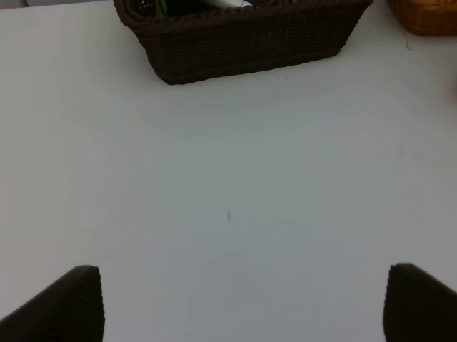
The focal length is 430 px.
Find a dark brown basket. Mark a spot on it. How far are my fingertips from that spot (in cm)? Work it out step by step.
Where the fingertips would meet: at (244, 279), depth ≈ 12.4 cm
Dark brown basket: at (268, 35), depth ≈ 48.9 cm
Forward = object depth − fingertip depth = 48.9 − 12.4 = 36.5 cm
Right of the fingertips ≈ 3.7 cm
Down from the fingertips ≈ -18.6 cm
Distance = √(forward² + right² + down²) = √(36.5² + 3.7² + (-18.6)²) = 41.1 cm
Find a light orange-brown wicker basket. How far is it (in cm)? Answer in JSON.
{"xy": [423, 17], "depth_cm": 55.3}
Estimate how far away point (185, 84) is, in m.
0.53
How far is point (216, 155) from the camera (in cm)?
46.7
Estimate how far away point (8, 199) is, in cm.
43.2
